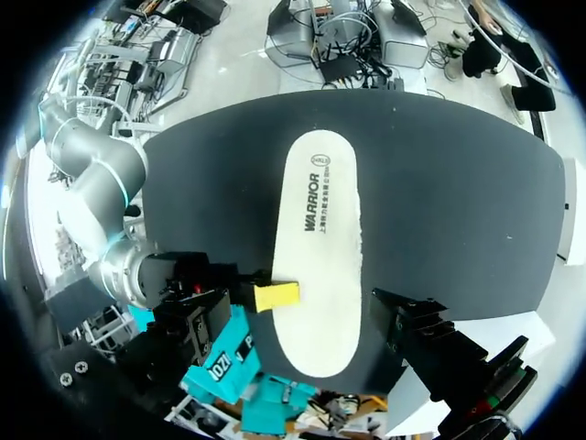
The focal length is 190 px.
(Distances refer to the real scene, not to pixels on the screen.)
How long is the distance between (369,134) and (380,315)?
246 millimetres

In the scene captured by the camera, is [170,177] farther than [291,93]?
Yes

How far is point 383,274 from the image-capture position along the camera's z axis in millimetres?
283

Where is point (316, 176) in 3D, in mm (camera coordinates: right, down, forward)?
(16, -44, 168)

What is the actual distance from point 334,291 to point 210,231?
0.313m

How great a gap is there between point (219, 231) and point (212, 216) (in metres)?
0.033

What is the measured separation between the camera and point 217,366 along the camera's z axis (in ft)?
0.944

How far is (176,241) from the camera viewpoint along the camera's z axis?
434 mm

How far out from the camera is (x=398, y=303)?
0.246ft

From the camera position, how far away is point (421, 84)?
63.1cm

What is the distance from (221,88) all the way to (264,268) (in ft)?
4.611

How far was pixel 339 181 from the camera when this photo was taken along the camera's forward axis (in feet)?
0.539

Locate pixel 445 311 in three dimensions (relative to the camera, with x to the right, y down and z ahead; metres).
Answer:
(0.065, 0.038, 0.061)

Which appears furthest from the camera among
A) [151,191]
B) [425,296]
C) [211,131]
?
[151,191]

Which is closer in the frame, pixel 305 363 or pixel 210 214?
pixel 305 363

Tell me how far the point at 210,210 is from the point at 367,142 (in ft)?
1.044

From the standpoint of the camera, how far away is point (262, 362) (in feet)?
1.448

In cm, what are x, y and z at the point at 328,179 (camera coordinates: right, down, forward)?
(2.6, -4.1, 16.6)

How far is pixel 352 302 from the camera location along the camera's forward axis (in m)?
0.158

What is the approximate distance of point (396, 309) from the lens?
0.071 metres

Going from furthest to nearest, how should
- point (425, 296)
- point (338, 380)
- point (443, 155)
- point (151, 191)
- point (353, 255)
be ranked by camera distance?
point (151, 191), point (338, 380), point (425, 296), point (443, 155), point (353, 255)

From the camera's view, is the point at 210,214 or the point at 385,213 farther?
the point at 210,214

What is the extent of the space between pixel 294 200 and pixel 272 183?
15.3 cm
